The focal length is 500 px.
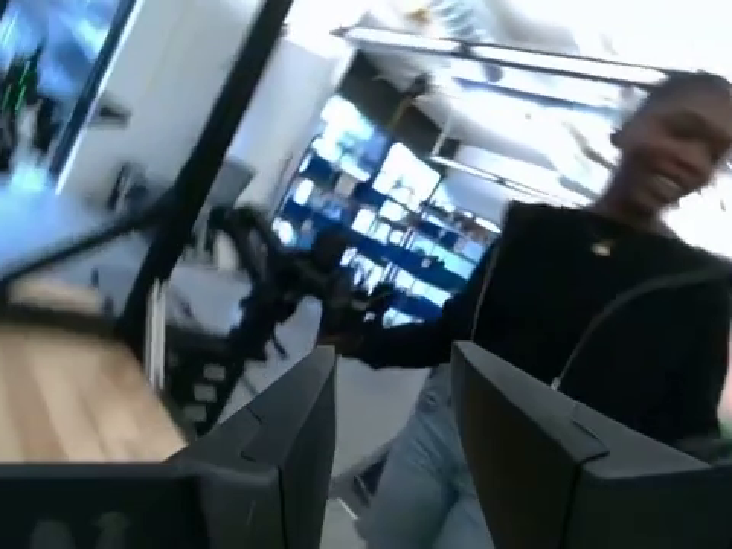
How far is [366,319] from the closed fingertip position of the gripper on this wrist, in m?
0.809

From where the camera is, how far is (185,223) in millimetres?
721

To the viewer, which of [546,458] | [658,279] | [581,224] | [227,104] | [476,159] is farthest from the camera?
[476,159]

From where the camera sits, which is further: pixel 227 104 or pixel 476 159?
pixel 476 159

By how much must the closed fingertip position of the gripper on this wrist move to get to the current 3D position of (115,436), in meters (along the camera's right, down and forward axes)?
(-0.280, 0.157, 0.415)

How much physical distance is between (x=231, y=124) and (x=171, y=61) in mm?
3974

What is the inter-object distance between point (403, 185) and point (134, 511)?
4770mm

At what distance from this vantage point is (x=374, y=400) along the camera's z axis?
11.662 ft

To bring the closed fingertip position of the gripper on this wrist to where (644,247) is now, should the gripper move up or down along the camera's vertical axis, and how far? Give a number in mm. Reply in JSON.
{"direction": "up", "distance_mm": 61}

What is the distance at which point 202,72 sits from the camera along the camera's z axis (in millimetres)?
4231

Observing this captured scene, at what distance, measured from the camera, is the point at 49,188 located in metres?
3.876

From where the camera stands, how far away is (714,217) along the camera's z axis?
356.3cm

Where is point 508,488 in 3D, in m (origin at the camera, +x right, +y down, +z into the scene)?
(0.022, 0.034, 0.078)

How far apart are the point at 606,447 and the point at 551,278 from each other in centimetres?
78.8

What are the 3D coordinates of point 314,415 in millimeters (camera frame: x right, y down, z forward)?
(-8, 22, 75)

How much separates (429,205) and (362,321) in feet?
12.700

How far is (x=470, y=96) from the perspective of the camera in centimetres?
479.4

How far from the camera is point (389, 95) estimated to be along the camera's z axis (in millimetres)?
4780

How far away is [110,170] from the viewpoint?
407.6cm

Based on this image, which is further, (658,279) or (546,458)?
(658,279)

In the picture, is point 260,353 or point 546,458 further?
point 260,353

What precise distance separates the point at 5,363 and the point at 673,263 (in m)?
0.908

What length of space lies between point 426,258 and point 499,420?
461.9 cm

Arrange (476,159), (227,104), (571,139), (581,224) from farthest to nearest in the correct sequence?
(476,159), (571,139), (581,224), (227,104)

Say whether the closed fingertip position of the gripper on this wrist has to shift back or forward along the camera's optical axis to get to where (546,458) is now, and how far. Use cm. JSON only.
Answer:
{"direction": "back", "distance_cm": 4.4}

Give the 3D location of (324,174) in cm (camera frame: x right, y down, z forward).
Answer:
(-39.8, -93.4, 462.8)

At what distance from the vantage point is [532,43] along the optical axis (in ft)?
13.180
